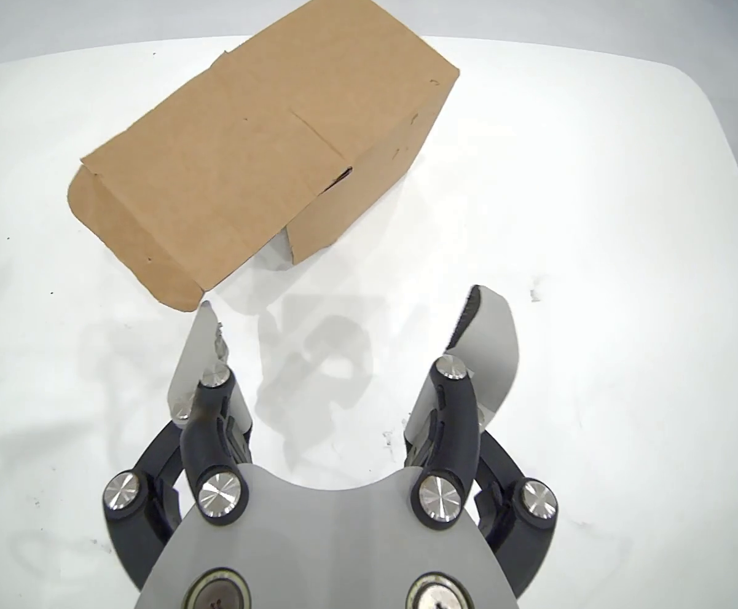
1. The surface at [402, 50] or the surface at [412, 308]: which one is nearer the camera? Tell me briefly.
Should be the surface at [402, 50].
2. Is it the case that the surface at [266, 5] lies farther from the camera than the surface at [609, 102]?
no
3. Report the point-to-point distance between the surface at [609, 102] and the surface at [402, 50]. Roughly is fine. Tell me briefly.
About 26 centimetres, straight-line.
